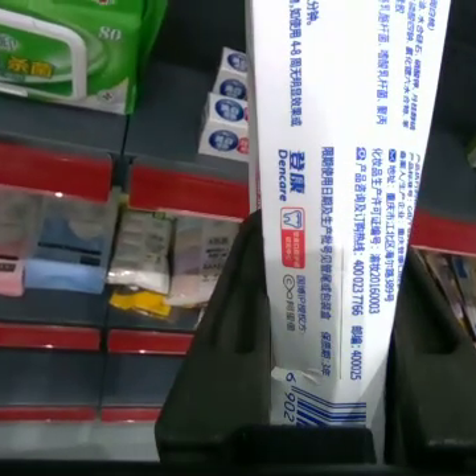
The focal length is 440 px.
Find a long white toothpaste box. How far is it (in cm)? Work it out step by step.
Pixel: (224, 138)
Opposite edges: (223, 156), (231, 99)
Size in pixels = √((231 - 223)² + (156 - 99)²) = 58 px
Actual size ≈ 5.2 cm
Depth = focal length · actual size / size in pixels = 440 · 5.2 / 58 = 39.4 cm
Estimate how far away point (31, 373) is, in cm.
100.0
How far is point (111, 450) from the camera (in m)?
1.06
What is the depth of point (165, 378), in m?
1.08
